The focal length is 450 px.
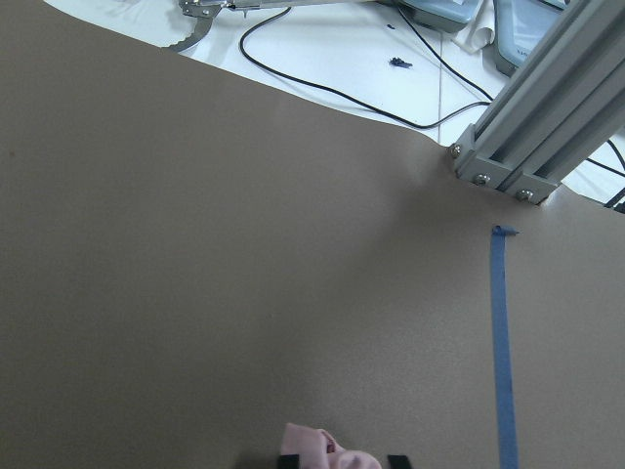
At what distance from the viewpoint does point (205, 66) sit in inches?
11.97

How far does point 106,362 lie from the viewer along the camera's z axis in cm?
19.2

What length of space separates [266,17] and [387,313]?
1.395ft

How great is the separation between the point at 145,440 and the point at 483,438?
0.509ft

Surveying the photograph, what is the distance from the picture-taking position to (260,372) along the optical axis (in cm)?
20.8

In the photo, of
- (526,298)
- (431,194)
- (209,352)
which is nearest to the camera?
(209,352)

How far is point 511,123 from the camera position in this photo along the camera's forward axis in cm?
27.0

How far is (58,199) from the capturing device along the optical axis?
0.23 meters

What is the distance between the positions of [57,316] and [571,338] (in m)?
0.27

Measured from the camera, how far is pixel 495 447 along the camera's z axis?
21.9 centimetres

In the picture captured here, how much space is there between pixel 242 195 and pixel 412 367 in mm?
130

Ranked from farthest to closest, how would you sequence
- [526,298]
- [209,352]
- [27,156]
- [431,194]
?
[431,194] → [526,298] → [27,156] → [209,352]

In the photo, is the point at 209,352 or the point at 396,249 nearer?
the point at 209,352

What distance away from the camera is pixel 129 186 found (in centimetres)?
24.1

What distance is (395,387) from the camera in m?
0.22

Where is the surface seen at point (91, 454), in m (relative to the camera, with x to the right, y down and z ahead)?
(-0.085, 0.084, 0.174)

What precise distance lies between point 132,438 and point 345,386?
0.09 meters

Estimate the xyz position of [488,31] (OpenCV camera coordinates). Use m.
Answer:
(0.240, -0.281, 0.619)

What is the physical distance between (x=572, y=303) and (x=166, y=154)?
0.26 metres

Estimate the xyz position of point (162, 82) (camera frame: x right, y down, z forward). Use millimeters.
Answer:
(-95, -98, 286)

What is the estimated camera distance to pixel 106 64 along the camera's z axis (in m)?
0.28

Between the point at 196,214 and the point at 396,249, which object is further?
the point at 396,249
